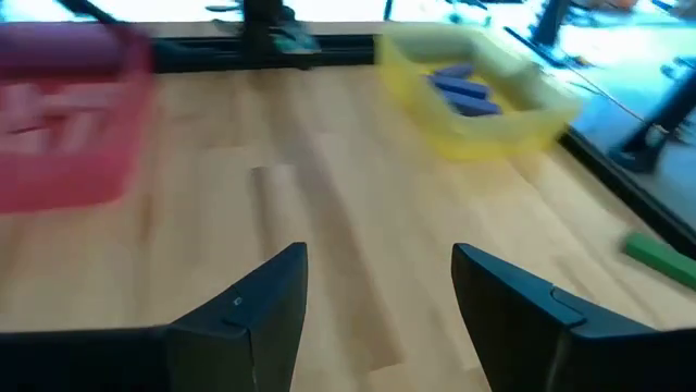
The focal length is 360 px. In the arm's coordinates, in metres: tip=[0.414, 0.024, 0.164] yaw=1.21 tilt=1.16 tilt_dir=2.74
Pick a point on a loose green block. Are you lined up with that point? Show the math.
Loose green block: pixel (658, 254)
Spot straight below the gripper: below the image
Offset right in the image: about 0.301 m
Offset up in the image: about 0.141 m
Image right, in the arm's axes = (cos(yaw), sin(yaw)) = (cos(1.21), sin(1.21)) = (0.353, 0.936)
Image up, in the arm's axes = (-sin(yaw), cos(yaw)) = (-0.936, 0.353)
Move = offset right * image right + offset up * image up = 0.301 * (0.353, 0.936) + 0.141 * (-0.936, 0.353) = (-0.026, 0.332) m
New position = tip + move = (0.414, 0.024) + (-0.026, 0.332) = (0.388, 0.356) m
Length of the move = sqrt((-0.026)^2 + 0.332^2) = 0.333 m
Lined up (within 0.02 m)? 0.333 >= 0.02, so no
